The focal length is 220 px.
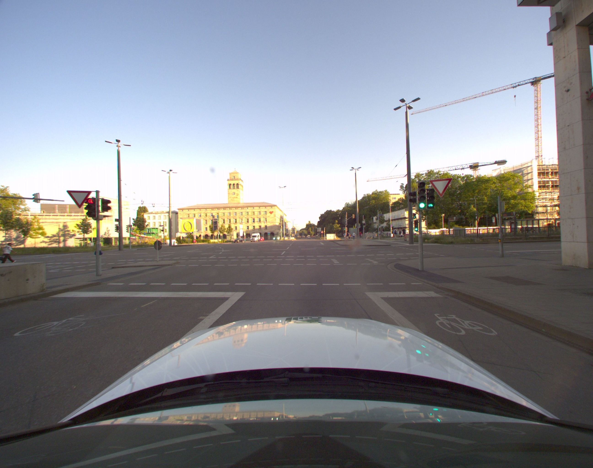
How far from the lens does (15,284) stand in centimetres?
534

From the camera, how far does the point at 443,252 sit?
52.6ft

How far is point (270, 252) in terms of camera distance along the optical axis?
20.1 meters

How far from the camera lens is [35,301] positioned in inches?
214

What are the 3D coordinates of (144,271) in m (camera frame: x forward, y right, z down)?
(10.41, -7.35, 1.80)

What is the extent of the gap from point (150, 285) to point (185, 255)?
13301 mm

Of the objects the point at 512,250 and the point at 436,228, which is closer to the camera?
the point at 512,250

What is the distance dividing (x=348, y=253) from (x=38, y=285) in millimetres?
15215

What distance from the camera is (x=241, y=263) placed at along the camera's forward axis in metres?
12.6

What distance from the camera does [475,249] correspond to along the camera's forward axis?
696 inches

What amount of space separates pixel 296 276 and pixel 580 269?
33.9 feet

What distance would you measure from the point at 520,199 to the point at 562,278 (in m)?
80.2

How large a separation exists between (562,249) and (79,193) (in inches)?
794

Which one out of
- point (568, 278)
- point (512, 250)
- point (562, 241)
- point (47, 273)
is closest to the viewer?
point (47, 273)

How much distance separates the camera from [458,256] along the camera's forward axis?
45.0ft

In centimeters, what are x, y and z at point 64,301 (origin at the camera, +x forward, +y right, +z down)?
(544, -578, 167)

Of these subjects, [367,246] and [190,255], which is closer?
[190,255]

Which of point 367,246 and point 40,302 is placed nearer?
point 40,302

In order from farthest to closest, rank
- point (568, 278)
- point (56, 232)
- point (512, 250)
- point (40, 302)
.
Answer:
point (56, 232)
point (512, 250)
point (568, 278)
point (40, 302)

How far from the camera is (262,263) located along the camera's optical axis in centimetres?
1232

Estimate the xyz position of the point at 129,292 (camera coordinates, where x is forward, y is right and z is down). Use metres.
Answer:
(6.36, -4.90, 1.70)

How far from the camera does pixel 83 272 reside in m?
11.4

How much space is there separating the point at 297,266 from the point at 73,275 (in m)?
10.6
